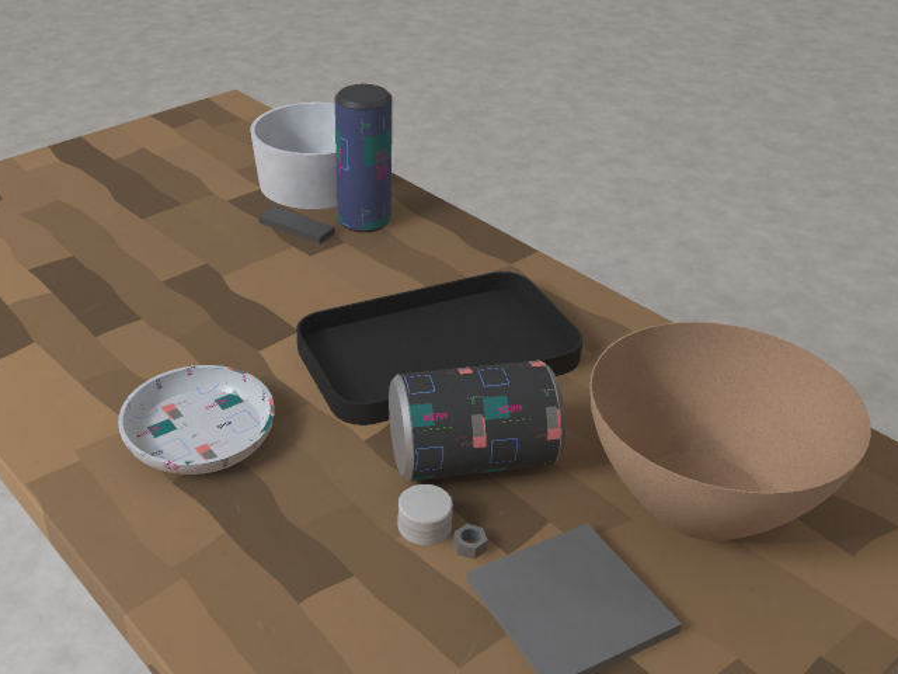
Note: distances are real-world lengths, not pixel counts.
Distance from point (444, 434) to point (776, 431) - 23.6 centimetres
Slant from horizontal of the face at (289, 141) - 85 degrees
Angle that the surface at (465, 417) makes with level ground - 45 degrees
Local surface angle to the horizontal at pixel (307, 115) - 85 degrees
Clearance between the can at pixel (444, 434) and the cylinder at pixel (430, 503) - 0.7 centimetres
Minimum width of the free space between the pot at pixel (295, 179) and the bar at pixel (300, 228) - 1.7 centimetres
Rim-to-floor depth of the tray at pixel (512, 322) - 1.8 centimetres
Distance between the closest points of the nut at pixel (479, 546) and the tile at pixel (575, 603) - 1.3 centimetres
